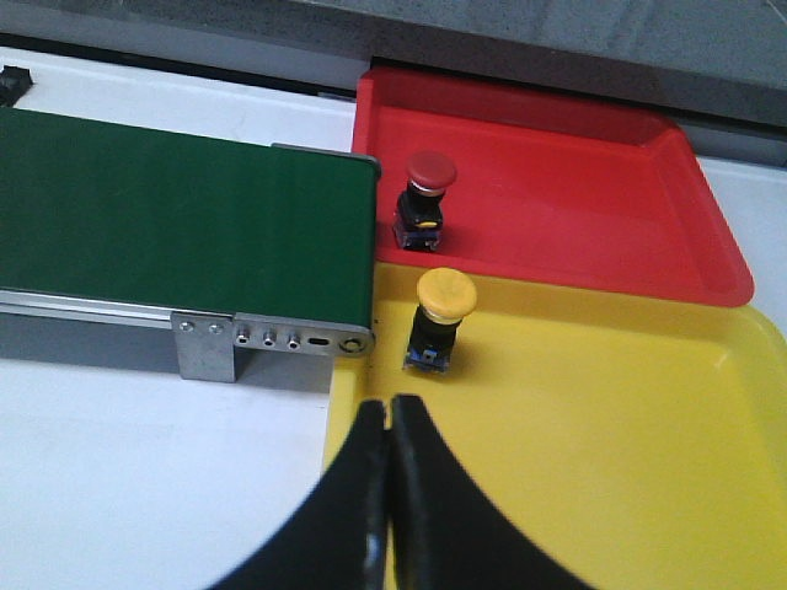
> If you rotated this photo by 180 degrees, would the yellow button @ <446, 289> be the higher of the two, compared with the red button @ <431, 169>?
yes
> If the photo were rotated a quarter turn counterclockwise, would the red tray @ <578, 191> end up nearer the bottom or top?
top
